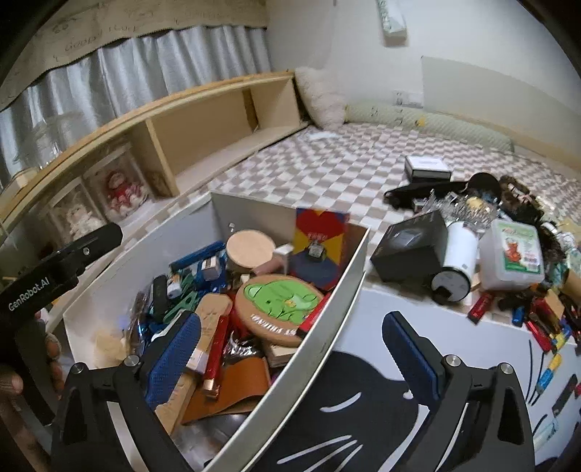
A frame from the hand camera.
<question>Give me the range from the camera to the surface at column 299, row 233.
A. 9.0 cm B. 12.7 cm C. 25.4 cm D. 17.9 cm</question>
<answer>C. 25.4 cm</answer>
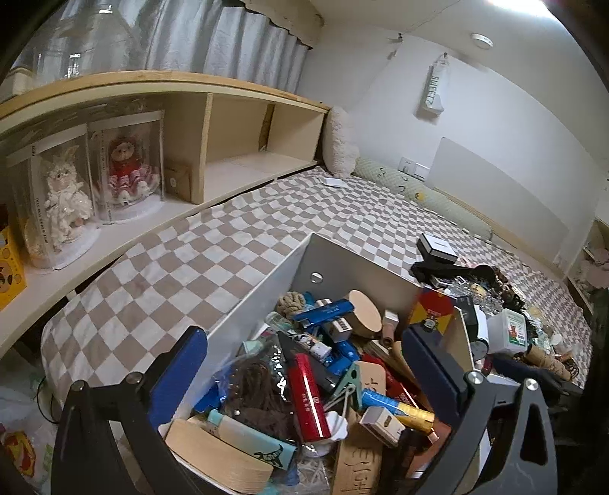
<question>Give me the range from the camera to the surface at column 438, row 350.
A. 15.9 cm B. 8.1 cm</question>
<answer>B. 8.1 cm</answer>
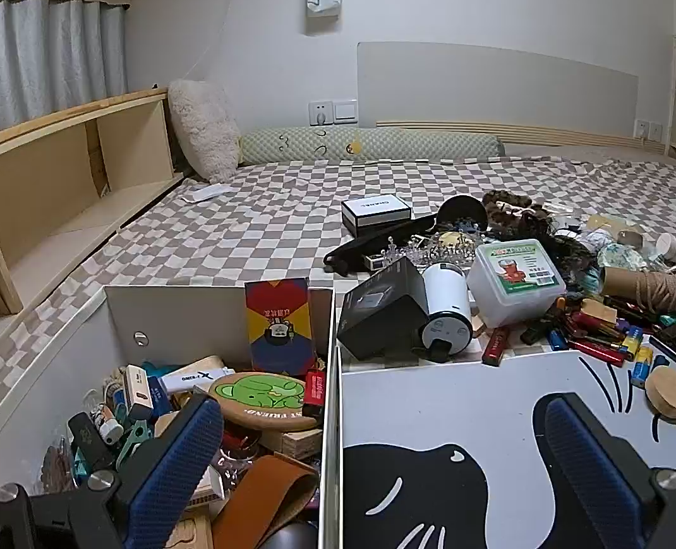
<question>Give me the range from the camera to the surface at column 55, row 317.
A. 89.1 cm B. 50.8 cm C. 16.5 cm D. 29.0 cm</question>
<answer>B. 50.8 cm</answer>
